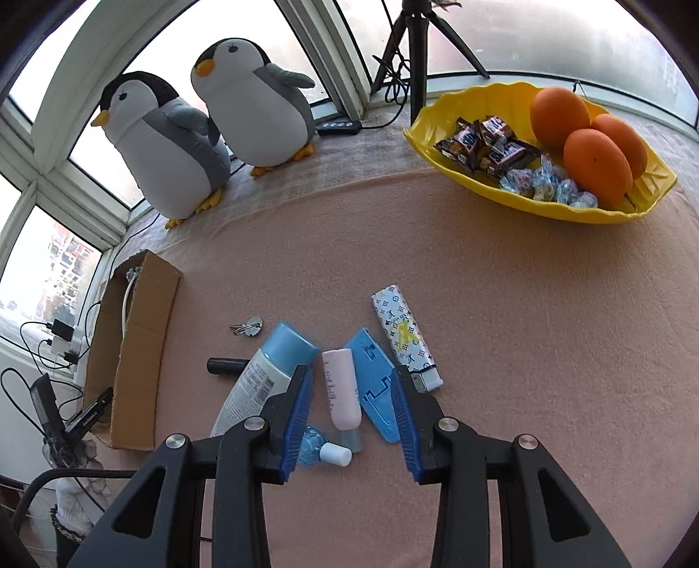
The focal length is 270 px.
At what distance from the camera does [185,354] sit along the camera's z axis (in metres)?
0.267

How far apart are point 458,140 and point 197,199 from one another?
38.2 cm

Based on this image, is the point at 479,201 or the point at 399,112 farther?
the point at 399,112

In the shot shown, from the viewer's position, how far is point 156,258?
285mm

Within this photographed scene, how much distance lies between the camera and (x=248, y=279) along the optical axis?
0.890 ft

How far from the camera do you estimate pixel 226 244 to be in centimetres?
31.2

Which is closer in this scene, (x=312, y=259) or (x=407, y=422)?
(x=407, y=422)

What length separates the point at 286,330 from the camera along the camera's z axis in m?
0.196

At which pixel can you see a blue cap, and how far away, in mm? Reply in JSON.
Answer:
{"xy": [290, 347], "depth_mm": 188}

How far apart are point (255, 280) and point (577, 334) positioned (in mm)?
294

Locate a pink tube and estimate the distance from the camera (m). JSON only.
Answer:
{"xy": [341, 396], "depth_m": 0.168}

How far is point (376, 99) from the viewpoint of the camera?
0.316 metres

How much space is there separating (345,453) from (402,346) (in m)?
0.081

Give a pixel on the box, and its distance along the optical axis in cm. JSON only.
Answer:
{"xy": [136, 350], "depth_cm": 24.1}

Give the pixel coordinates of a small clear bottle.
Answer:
[323,452]

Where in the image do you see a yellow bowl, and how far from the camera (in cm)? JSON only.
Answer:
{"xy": [431, 131], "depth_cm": 21.3}

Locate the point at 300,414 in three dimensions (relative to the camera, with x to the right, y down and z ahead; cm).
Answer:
(-1.8, 3.9, 8.9)

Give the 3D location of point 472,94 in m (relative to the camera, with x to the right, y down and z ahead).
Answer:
(0.135, -0.232, 0.209)

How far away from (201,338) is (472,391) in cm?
26.9

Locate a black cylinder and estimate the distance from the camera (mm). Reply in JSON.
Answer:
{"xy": [227, 366], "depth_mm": 223}

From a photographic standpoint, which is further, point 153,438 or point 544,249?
point 153,438

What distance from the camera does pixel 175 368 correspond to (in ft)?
0.872

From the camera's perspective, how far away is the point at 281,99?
0.830 ft
